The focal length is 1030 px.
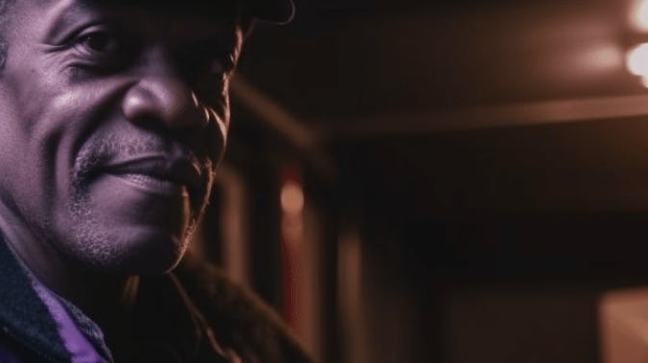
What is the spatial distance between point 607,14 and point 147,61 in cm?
131

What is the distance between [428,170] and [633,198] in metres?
0.78

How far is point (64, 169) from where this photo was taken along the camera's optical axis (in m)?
1.16

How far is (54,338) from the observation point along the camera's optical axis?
1075 mm

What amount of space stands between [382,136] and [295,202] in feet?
1.15

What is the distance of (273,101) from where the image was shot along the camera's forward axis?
282 centimetres

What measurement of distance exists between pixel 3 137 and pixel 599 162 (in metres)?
2.67

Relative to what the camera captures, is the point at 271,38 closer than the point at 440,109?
Yes

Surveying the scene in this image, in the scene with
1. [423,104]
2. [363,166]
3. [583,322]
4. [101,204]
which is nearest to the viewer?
[101,204]

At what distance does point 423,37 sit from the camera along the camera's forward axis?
2.32 meters

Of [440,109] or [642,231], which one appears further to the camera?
[642,231]

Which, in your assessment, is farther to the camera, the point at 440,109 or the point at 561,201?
the point at 561,201

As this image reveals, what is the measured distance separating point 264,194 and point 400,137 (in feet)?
1.59

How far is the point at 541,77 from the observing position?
8.79 ft

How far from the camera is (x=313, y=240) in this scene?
143 inches

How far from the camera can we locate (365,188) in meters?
3.89

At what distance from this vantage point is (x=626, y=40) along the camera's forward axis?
94.4 inches

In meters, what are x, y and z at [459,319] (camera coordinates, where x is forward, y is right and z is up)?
(4.55, 0.59, -0.61)

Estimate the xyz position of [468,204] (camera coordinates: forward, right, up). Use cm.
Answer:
(404, 55, -9)

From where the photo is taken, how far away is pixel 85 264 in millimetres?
1174

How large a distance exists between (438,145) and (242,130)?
2.49 feet

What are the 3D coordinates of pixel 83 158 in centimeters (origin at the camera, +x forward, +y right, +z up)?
(115, -27, 3)

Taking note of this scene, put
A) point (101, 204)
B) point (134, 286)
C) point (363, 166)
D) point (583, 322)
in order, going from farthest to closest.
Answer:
point (583, 322), point (363, 166), point (134, 286), point (101, 204)
